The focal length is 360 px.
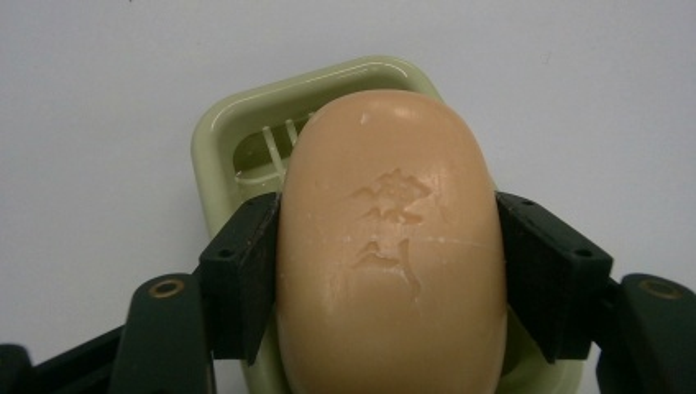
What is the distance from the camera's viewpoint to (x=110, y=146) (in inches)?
5.83

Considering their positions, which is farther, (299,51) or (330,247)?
(299,51)

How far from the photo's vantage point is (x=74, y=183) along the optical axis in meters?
0.14

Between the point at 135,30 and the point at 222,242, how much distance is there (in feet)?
0.52

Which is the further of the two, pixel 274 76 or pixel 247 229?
pixel 274 76

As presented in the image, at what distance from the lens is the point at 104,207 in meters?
0.14

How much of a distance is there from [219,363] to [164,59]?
137 mm

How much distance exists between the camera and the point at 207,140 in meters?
0.11

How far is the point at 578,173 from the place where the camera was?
14.4 centimetres

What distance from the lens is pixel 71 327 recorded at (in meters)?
0.12

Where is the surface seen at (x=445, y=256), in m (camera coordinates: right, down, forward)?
(0.020, 0.012, 0.075)

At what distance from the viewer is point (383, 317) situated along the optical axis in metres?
0.07

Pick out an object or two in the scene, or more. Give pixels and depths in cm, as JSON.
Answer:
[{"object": "soap bar", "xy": [391, 245], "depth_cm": 7.5}]

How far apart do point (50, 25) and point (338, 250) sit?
0.662 feet

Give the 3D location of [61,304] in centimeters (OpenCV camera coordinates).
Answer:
(-10.0, 3.7, 12.3)

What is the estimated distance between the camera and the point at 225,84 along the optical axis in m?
0.16

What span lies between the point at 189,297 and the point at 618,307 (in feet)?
0.25

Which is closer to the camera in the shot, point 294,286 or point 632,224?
point 294,286
